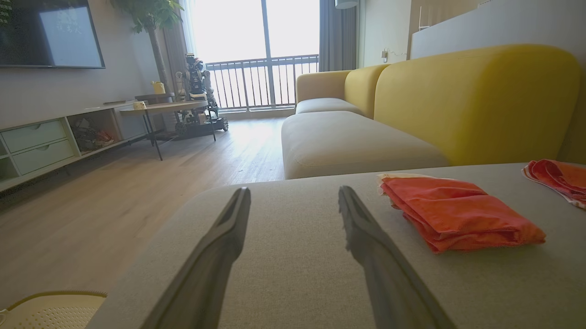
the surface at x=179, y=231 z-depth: 40.1 cm
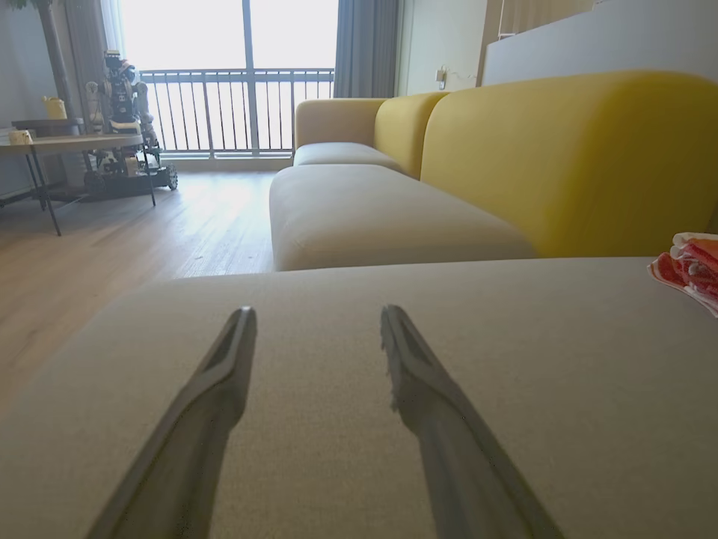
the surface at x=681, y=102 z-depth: 73.2 cm
